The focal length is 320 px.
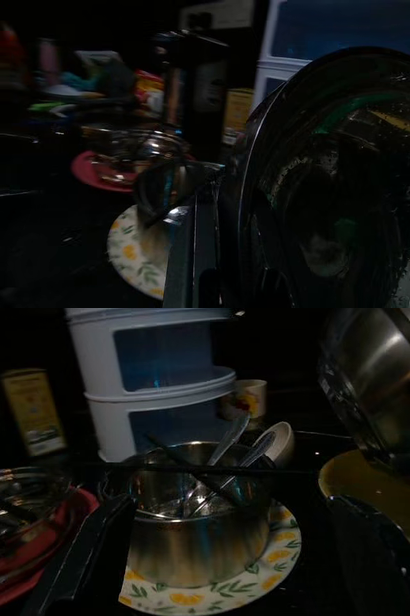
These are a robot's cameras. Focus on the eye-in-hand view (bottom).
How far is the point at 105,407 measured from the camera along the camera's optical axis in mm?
446

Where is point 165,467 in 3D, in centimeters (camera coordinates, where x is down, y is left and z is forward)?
(0.5, 3.4, 28.5)

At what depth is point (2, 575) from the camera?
0.878 ft

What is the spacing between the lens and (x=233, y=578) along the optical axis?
0.262 m

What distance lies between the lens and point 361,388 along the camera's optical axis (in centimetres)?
21.7

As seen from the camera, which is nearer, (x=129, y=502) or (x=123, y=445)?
(x=129, y=502)

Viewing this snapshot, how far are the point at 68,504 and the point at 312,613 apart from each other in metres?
0.275

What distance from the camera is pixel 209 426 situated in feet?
1.726

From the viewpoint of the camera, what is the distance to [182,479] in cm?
32.5

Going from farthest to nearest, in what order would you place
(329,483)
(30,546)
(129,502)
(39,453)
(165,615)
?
1. (39,453)
2. (329,483)
3. (30,546)
4. (165,615)
5. (129,502)

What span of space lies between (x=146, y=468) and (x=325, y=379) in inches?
6.60

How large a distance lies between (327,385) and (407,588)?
0.222 metres

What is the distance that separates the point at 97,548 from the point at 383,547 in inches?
2.62

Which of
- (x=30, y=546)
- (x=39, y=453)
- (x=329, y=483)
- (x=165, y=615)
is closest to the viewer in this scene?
(x=165, y=615)

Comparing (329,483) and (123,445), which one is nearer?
(329,483)

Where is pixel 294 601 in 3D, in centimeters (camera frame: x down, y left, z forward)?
(10.5, -6.7, 24.1)

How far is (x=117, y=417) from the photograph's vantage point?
1.452ft

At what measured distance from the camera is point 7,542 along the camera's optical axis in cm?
27.5

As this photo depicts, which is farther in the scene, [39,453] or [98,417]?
[39,453]

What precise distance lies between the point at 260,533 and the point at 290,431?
0.168 metres

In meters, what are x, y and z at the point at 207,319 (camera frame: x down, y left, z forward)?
(-0.182, -0.003, 0.415)

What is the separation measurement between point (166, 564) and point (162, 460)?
4.50 inches

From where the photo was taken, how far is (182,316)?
1.307 ft
